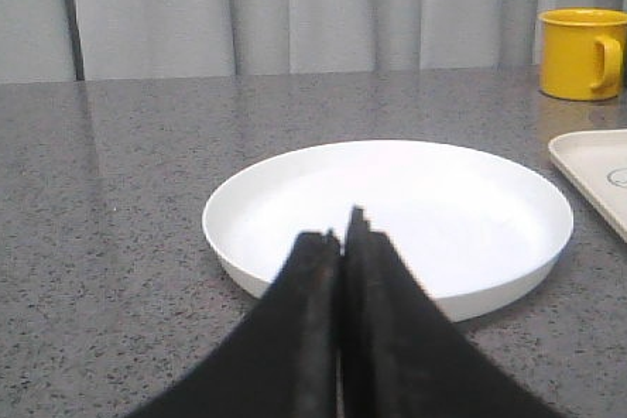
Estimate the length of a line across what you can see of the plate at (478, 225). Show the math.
True size ≈ 17.8 cm
Edges: (208, 202), (564, 246)
Size in the image = √((564 − 208)² + (246 − 202)²) = 359 px
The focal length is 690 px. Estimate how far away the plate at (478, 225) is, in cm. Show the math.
Distance from the camera = focal length × true size / size in the image = 690 × 17.8 / 359 = 34.2 cm
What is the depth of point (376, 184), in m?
0.427
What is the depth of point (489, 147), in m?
0.493
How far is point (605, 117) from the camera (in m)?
0.548
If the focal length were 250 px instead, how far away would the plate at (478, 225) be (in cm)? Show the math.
Distance from the camera = focal length × true size / size in the image = 250 × 17.8 / 359 = 12.4 cm
